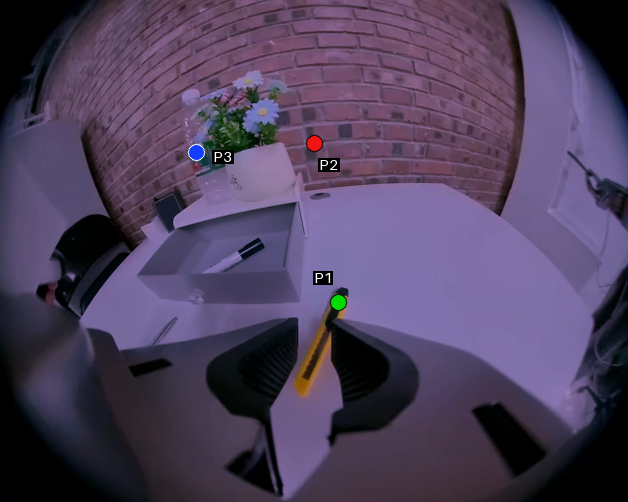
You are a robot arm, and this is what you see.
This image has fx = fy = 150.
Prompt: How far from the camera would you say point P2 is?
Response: around 38.8cm

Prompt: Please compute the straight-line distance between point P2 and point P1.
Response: around 45.1cm

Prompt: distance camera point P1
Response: around 13.9cm

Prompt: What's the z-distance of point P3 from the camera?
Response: around 18.8cm

